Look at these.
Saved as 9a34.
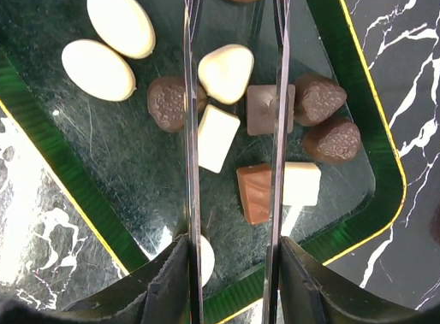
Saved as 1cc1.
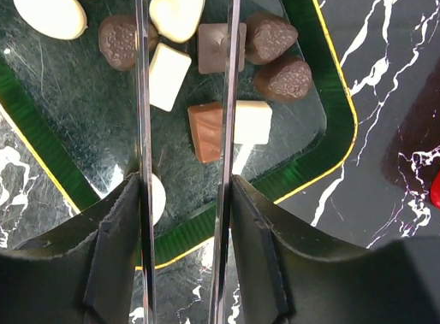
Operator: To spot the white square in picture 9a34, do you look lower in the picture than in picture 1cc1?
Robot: yes
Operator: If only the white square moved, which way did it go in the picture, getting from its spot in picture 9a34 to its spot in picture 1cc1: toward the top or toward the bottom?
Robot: toward the top
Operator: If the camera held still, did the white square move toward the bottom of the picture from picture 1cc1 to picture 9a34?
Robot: yes
